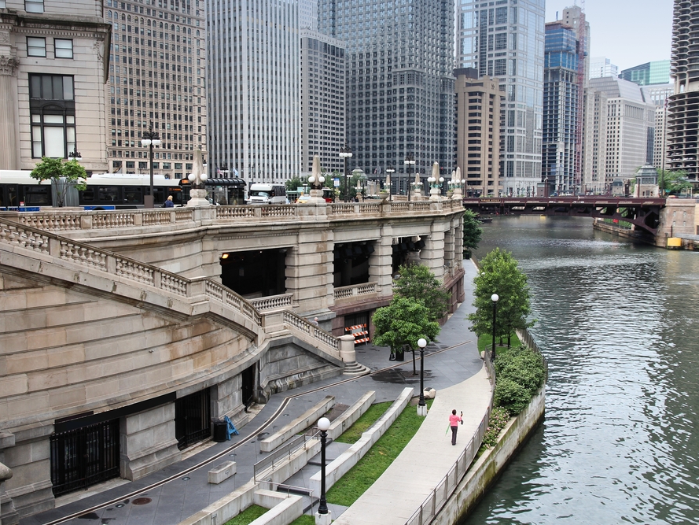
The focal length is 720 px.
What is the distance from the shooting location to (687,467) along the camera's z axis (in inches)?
1245

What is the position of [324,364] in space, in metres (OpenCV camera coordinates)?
(-1.28, 5.16, 36.65)

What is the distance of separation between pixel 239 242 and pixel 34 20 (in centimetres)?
1495

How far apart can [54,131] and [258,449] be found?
69.3 ft

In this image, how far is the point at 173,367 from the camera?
25.8 metres

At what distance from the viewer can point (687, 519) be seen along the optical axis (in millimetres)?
27271

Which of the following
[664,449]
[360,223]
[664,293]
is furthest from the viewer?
[664,293]

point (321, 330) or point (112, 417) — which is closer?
point (112, 417)

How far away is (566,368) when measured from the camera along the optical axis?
46679 millimetres

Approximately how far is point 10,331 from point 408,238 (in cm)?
3611

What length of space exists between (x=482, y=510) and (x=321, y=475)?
884 centimetres

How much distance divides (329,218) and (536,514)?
772 inches

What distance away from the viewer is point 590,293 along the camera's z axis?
2994 inches

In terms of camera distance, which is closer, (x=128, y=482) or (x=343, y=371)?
(x=128, y=482)

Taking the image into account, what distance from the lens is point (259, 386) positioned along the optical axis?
32.3 meters

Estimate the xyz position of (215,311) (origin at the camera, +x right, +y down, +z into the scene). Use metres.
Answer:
(-5.18, 1.89, 27.93)

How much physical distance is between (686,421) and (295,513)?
974 inches

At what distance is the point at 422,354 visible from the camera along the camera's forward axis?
32.5m

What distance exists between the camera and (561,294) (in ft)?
247

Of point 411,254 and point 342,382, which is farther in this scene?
point 411,254

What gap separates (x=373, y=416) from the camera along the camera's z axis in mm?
30689

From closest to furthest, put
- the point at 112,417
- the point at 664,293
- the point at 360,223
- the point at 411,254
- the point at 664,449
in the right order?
the point at 112,417
the point at 664,449
the point at 360,223
the point at 411,254
the point at 664,293

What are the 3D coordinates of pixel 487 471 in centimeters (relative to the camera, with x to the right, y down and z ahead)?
(538, 817, 2816)
